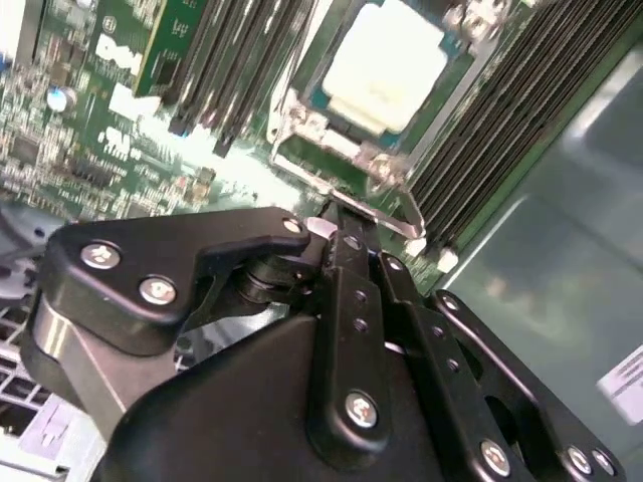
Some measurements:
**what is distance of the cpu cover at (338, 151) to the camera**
about 18.8 centimetres

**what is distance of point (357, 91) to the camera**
about 17.3 centimetres

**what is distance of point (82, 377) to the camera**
about 6.6 centimetres

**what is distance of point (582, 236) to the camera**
about 15.7 centimetres

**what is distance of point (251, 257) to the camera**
about 10.2 centimetres

